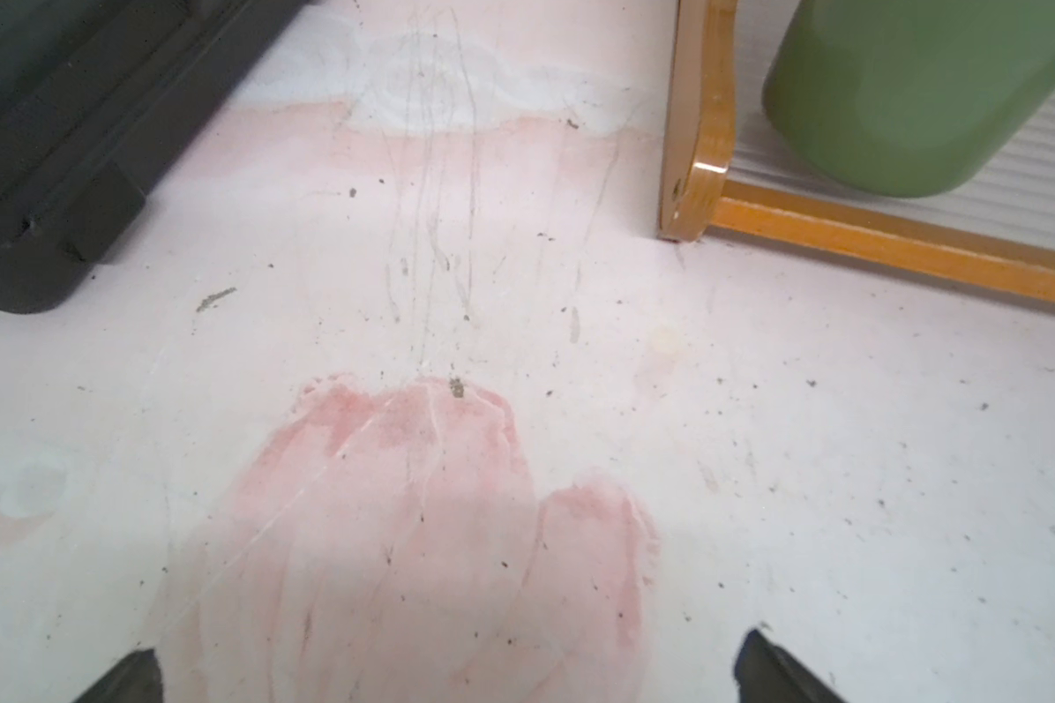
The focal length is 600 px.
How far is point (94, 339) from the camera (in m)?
0.18
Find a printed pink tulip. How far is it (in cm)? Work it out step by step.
Location: (416, 565)
Endpoints: (200, 623), (644, 619)
Size in the image = √((644 - 200)² + (623 - 619)²) = 444 px
Physical size ≈ 10.5 cm
Depth = focal length · physical size / size in the image = 600 · 10.5 / 444 = 14.2 cm
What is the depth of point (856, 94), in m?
0.18
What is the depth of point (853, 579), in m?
0.15
